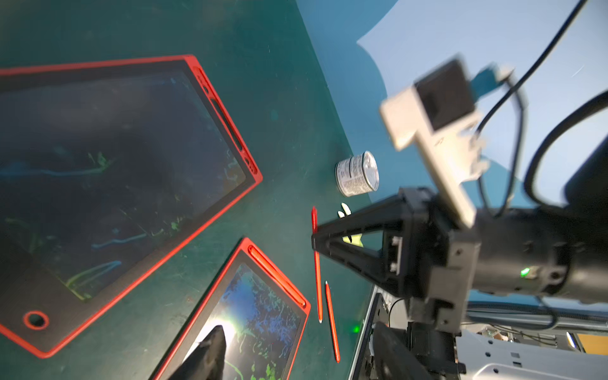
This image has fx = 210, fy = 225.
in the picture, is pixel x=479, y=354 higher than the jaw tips No.
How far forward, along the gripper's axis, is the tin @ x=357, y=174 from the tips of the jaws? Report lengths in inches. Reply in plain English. Only counting the approach direction, the tin @ x=357, y=174 is forward of the fingertip plane by 12.3 inches.
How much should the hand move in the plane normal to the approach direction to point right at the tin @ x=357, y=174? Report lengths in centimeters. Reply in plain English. The sideways and vertical offset from the gripper's axis to the tin @ x=357, y=174 is 10.6 centimeters to the right and 4.4 centimeters down.
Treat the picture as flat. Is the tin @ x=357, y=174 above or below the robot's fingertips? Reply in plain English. The tin @ x=357, y=174 appears above the robot's fingertips in the picture.
